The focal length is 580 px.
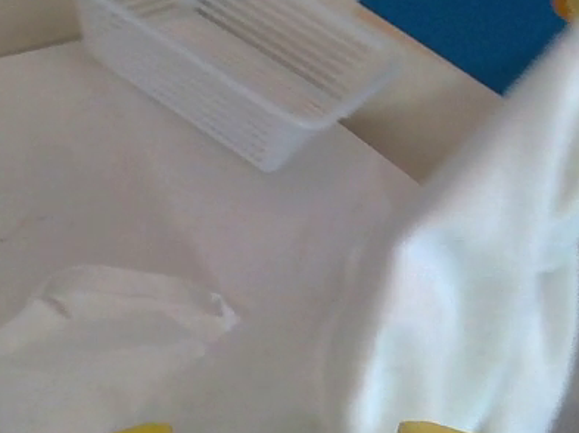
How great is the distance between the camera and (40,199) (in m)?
0.511

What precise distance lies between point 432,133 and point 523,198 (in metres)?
0.665

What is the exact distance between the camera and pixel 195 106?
62.4cm

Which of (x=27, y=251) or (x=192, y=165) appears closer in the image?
(x=27, y=251)

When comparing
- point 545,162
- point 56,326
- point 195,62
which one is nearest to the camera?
point 545,162

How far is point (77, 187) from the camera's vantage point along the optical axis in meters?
0.534

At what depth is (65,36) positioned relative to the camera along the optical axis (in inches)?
28.34

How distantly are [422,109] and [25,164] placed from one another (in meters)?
0.473

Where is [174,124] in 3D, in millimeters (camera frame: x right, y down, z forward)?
(-129, -103, 648)

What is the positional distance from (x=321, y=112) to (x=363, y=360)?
0.660 m

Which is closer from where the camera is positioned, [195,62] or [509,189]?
[509,189]

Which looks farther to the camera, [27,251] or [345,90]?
[345,90]

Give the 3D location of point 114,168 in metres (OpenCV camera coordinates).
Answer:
(-0.173, -0.047, 0.568)

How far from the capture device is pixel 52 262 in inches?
18.44

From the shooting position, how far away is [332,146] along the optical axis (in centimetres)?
72.1

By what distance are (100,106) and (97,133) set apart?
0.046m

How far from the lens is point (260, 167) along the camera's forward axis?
24.89 inches

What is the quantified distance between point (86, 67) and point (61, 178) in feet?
0.634

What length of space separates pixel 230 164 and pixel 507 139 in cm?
53.6

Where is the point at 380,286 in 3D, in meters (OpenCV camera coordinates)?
(0.017, 0.013, 0.108)

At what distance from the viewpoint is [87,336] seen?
1.416 ft

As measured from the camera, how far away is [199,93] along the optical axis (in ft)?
1.987

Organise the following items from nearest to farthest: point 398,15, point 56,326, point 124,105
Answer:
point 56,326
point 124,105
point 398,15
